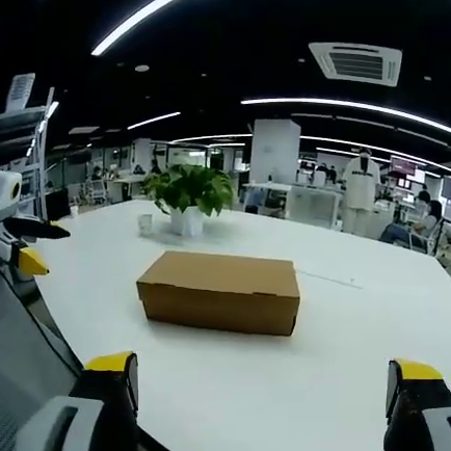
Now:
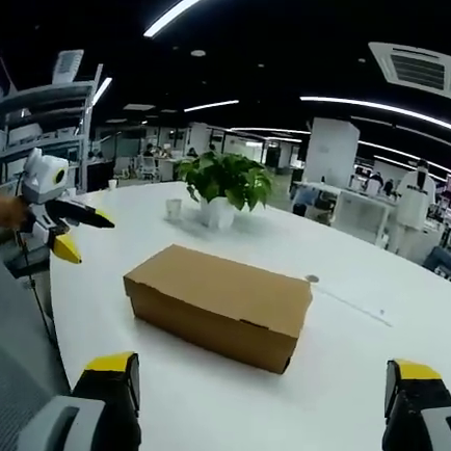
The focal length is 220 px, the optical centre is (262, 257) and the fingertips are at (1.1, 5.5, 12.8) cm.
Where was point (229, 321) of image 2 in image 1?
[240, 298]
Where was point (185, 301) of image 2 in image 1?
[200, 289]
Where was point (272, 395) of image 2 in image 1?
[284, 353]
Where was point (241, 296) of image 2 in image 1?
[244, 278]
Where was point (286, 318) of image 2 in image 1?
[285, 286]
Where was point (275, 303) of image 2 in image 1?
[272, 278]
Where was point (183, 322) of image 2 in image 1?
[197, 310]
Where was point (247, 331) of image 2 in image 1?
[258, 302]
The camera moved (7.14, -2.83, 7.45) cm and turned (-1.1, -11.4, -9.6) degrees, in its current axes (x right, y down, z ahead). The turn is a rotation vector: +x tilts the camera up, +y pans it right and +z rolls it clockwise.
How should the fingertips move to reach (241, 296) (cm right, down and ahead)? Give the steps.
Same point in image 1: (244, 278)
Lens distortion: small
Corrected for the turn = (244, 278) rotated by (1.1, 11.4, 9.6) degrees = (285, 274)
Disparity in x = 285 - 241 = 44 px
Pixels from centre = 285 - 262 = 23 px
Depth = (focal length · move right - pixels from centre · move ahead) / disparity = (220 · 7.14 - 23 · 7.45) / 44 = (1570.8 - 171.35) / 44 = 1399.45 / 44 = 31.8 cm
Right of the camera ≈ -3.0 cm
Down from the camera ≈ 5.8 cm
From the fingertips = (right, down, depth) - fingertips = (-3.0, 5.8, 31.8) - (1.1, 5.5, 12.8) = (-4.1, 0.3, 19.0) cm
Between the fingers? no
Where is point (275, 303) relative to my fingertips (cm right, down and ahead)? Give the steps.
Same point in image 1: (272, 278)
Lens distortion: small
Corrected for the turn = (272, 278) rotated by (1.1, 11.4, 9.6) degrees = (313, 279)
Disparity in x = 313 - 275 = 38 px
Pixels from centre = 313 - 262 = 51 px
Depth = (focal length · move right - pixels from centre · move ahead) / disparity = (220 · 7.14 - 51 · 7.45) / 38 = (1570.8 - 379.95) / 38 = 1190.85 / 38 = 31.3 cm
Right of the camera ≈ 2.0 cm
Down from the camera ≈ 6.7 cm
From the fingertips = (right, down, depth) - fingertips = (2.0, 6.7, 31.3) - (1.1, 5.5, 12.8) = (0.9, 1.2, 18.5) cm
Between the fingers? no
